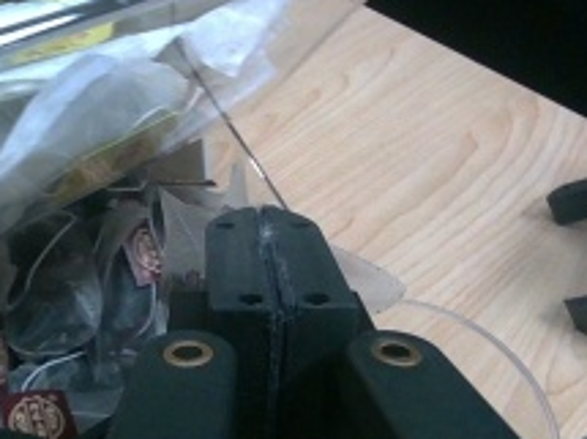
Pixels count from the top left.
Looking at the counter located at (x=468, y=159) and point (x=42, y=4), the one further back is the counter located at (x=468, y=159).
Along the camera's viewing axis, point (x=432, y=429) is 6.2 cm out.
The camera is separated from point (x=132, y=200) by 19.2 cm.
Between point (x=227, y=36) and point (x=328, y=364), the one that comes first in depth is point (x=328, y=364).
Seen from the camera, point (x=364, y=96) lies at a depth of 43.8 cm.
